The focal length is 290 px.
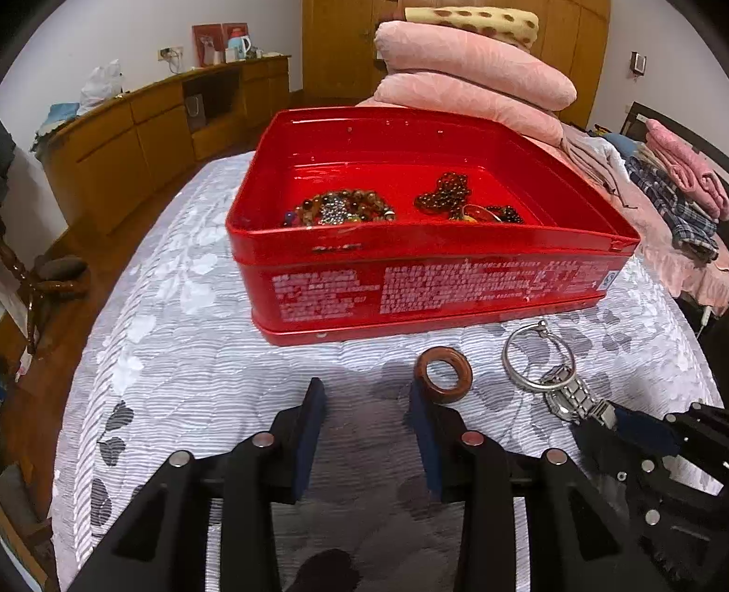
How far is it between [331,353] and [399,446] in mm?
56

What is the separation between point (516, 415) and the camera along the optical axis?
11.9 centimetres

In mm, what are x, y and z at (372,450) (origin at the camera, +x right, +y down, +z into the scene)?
(3, 64, 108)

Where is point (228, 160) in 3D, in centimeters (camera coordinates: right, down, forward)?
(-17.5, -17.8, 31.4)

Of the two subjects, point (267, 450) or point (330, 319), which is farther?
point (330, 319)

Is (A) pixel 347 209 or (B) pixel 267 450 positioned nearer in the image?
(B) pixel 267 450

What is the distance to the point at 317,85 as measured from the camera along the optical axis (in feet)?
9.83

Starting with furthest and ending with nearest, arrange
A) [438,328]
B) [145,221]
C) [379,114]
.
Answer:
[145,221] > [379,114] > [438,328]

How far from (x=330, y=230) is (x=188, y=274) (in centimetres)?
13.5

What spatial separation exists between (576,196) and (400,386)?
218 mm

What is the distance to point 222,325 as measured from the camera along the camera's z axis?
147 millimetres

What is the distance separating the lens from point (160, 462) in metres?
0.09

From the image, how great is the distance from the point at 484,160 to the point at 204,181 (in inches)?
13.03

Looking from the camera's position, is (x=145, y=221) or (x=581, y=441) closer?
(x=581, y=441)

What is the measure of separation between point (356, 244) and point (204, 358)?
100 mm

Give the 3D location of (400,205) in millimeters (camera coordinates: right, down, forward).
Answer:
(31, -78, 237)

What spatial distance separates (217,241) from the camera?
197mm

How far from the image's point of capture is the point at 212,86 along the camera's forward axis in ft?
4.69

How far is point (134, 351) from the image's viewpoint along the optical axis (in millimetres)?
129

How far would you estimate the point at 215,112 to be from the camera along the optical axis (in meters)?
1.62

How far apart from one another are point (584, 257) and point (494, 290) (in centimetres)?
6.2

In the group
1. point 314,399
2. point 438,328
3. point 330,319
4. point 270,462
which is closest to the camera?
point 270,462

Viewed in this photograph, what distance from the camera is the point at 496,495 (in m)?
0.05
